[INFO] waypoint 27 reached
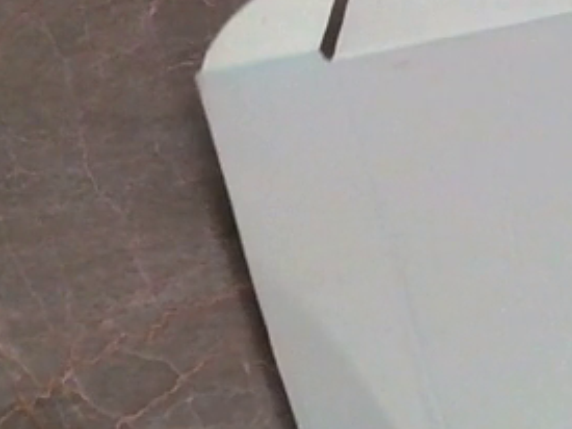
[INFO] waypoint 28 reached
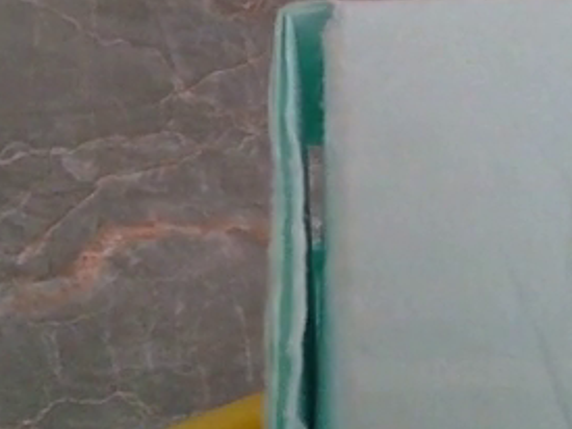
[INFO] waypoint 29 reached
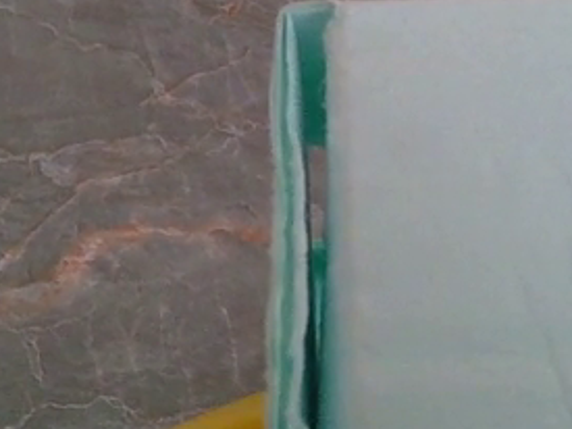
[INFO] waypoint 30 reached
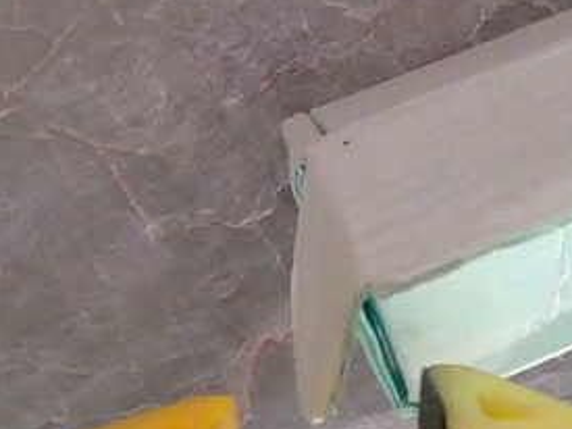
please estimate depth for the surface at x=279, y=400 228 mm
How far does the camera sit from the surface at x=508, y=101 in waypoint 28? 53 mm
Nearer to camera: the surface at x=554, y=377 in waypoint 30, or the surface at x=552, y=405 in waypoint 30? the surface at x=552, y=405 in waypoint 30
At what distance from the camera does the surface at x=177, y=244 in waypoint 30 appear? 219 mm
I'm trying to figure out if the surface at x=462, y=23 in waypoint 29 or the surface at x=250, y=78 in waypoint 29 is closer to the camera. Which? the surface at x=462, y=23 in waypoint 29
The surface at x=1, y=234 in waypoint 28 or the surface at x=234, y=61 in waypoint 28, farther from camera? the surface at x=234, y=61 in waypoint 28
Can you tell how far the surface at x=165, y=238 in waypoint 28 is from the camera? 242 mm
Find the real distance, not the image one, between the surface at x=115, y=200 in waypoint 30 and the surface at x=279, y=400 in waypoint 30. 69 mm
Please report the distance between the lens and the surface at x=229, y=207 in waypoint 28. 259 mm
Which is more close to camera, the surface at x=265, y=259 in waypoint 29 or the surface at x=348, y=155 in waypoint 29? the surface at x=348, y=155 in waypoint 29
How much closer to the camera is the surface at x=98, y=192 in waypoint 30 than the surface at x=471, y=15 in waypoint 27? 36 mm
